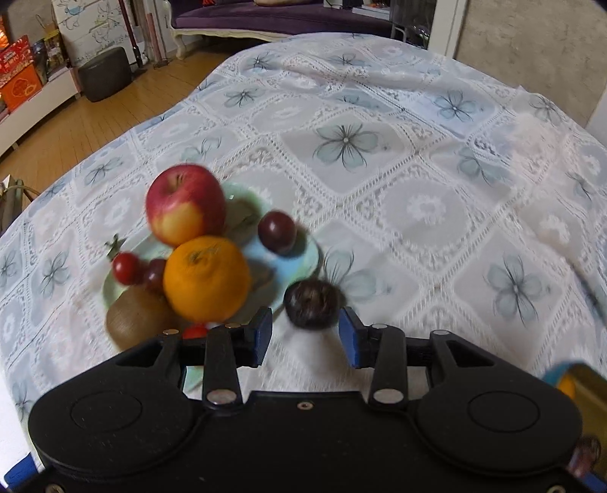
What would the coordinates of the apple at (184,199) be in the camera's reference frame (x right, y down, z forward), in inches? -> (-3.8, -1.5, 8.2)
